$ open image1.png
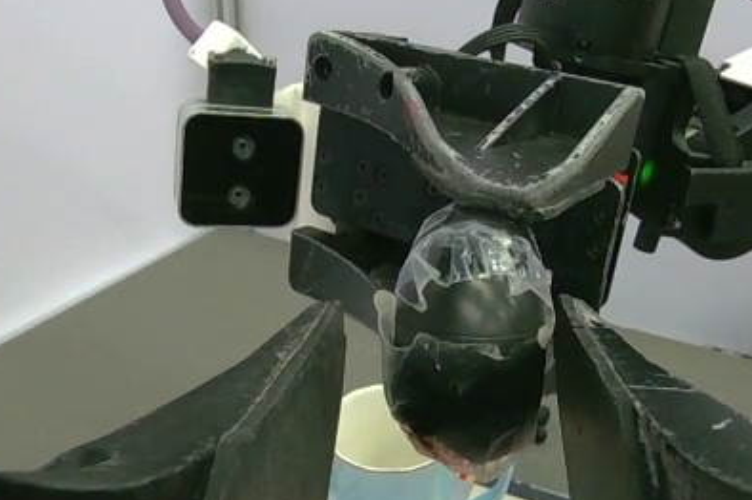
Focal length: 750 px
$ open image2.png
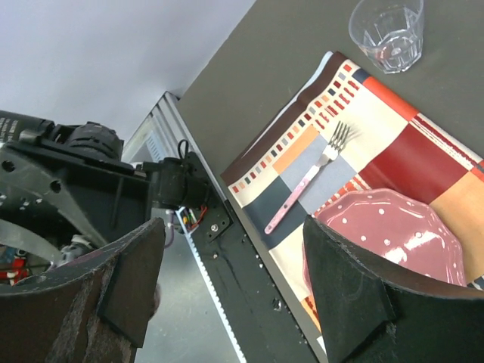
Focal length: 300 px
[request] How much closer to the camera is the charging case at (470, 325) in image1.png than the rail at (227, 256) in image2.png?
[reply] 43.8 cm
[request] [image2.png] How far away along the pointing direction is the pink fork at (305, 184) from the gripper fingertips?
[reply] about 22.1 cm
